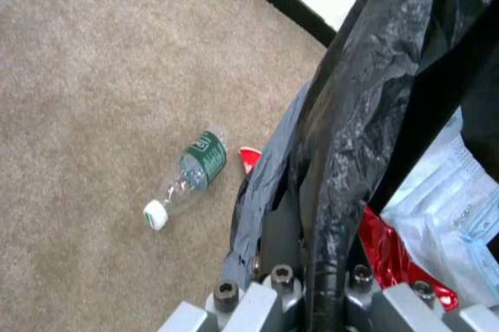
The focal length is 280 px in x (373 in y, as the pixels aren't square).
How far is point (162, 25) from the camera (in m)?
0.586
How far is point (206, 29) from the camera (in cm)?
64.8
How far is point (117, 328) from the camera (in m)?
0.372
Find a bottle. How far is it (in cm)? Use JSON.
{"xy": [203, 159], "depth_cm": 45.6}
